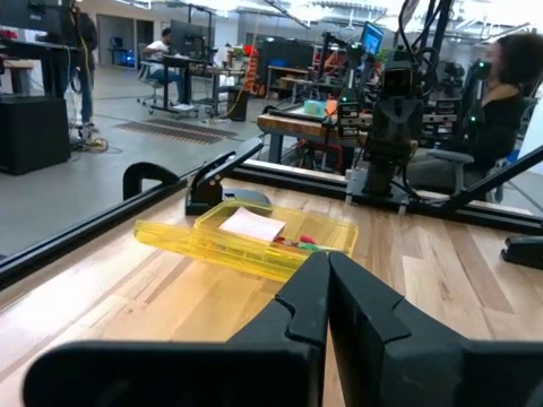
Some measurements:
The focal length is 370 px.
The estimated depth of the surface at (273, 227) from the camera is 0.53 m.
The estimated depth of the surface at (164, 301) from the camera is 0.39 m.
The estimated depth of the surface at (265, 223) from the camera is 0.55 m.
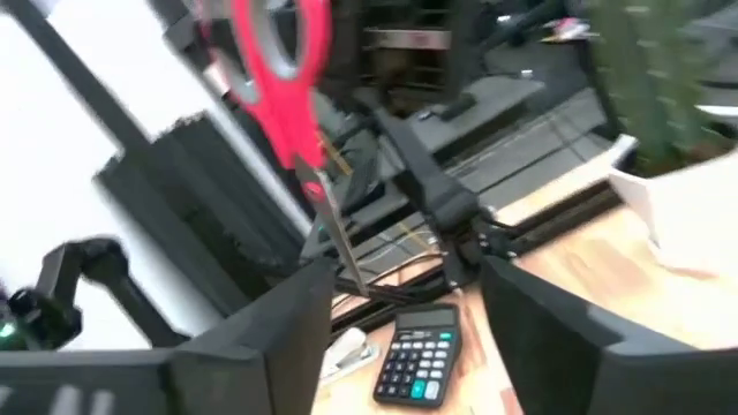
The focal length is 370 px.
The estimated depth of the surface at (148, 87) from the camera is 3.12 m.
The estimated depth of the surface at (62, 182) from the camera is 2.72 m.
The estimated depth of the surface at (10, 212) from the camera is 2.50 m.
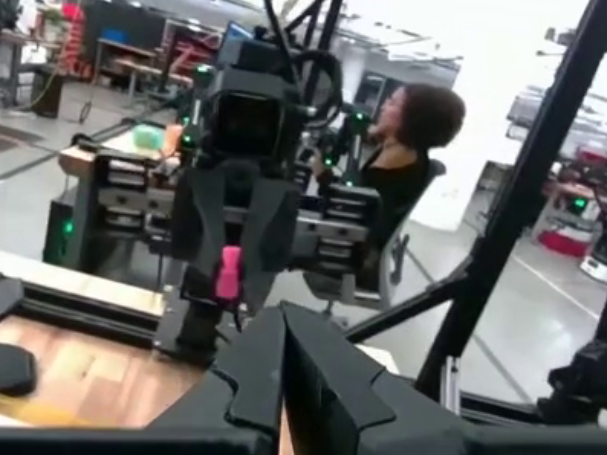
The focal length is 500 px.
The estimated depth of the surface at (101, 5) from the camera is 5.00 m.
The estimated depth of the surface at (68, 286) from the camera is 0.79 m.
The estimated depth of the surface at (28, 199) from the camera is 3.38 m.
